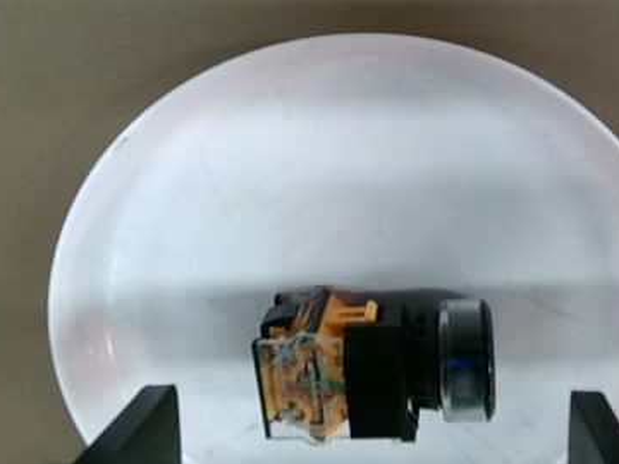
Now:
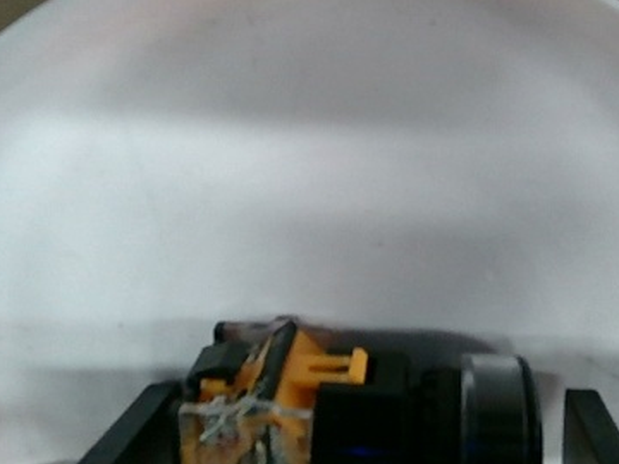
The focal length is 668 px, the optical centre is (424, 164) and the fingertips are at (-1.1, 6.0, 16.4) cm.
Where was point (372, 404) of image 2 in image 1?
[381, 333]
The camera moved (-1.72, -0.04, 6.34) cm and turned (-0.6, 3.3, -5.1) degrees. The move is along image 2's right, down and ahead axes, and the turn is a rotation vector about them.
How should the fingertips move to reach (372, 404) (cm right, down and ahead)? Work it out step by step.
In image 1: (381, 333)
Lens distortion: small
With the camera's turn undone = (381, 333) rotated by (0.6, -3.3, 5.1) degrees = (328, 320)
Parallax in y = 320 - 404 = -84 px
Pixels from centre = 320 - 164 = 156 px
Depth = (focal length * move down - pixels from centre * move ahead) / parallax = (668 * (-0.04) - 156 * 6.34) / (-84) = (-26.72 - 989.04) / (-84) = -1015.76 / (-84) = 12.1 cm
Right of the camera = (x - centre x) * depth / focal length = (372 - 424) * 12.1 / 668 = -0.9 cm
Down from the camera = (y - centre y) * depth / focal length = (404 - 164) * 12.1 / 668 = 4.3 cm
From the fingertips = (right, down, depth) - fingertips = (-0.9, 4.3, 12.1) - (-1.1, 6.0, 16.4) = (0.2, -1.7, -4.3) cm
Would closing now pinch that exact spot? no
